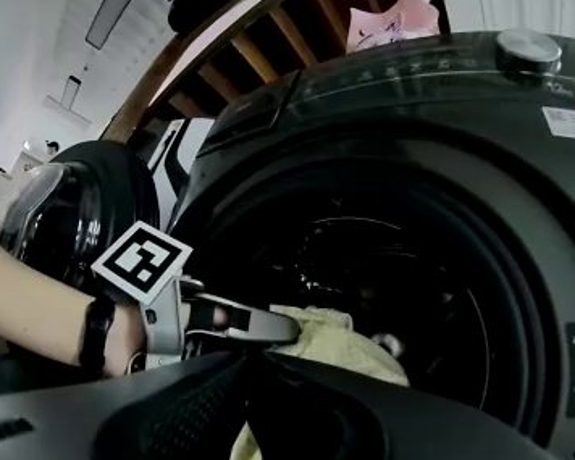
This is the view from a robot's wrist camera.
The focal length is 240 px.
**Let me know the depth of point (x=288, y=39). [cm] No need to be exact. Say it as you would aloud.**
One hundred twenty-seven centimetres.

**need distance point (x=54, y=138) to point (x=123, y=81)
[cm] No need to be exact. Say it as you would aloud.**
Two hundred seventy-six centimetres.

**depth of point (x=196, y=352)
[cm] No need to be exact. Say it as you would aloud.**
Eighteen centimetres.

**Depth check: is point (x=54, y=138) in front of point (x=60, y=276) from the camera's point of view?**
Nope.

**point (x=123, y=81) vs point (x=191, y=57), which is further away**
Point (x=123, y=81).

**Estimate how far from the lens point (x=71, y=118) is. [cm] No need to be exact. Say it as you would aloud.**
Three hundred fifty-two centimetres.

